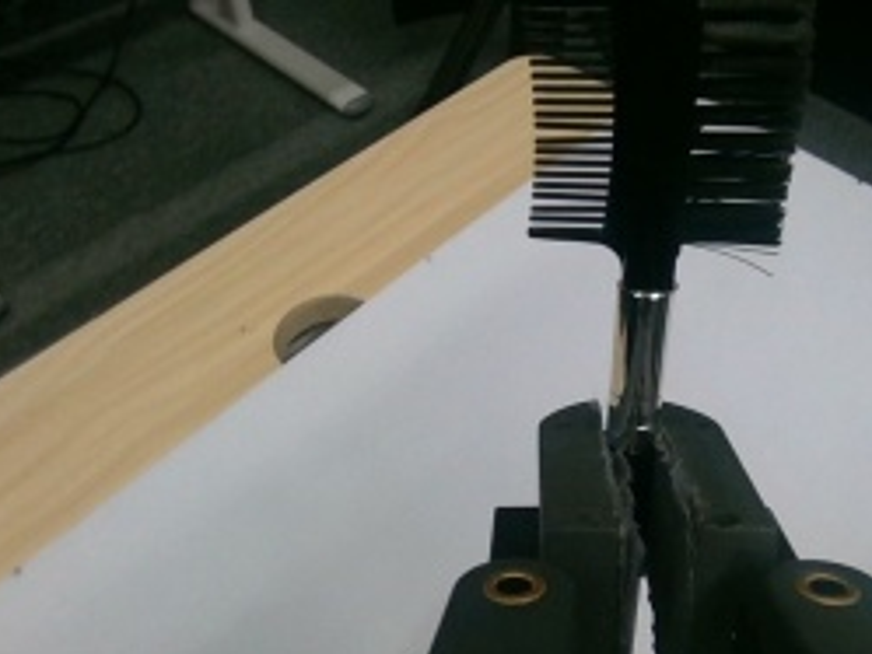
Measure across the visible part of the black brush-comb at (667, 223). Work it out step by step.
Actual size ≈ 2.9 cm
Opposite edges: (534, 223), (779, 223)
Size in pixels = 779 - 534 = 245 px
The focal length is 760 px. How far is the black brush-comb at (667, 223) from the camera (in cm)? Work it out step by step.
Distance from the camera = focal length × actual size / size in pixels = 760 × 2.9 / 245 = 9.0 cm
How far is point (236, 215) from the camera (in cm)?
128.1
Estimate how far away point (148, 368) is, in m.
0.329
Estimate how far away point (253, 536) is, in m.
0.272
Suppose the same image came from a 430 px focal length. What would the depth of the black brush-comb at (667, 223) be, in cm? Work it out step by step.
Distance from the camera = focal length × actual size / size in pixels = 430 × 2.9 / 245 = 5.1 cm
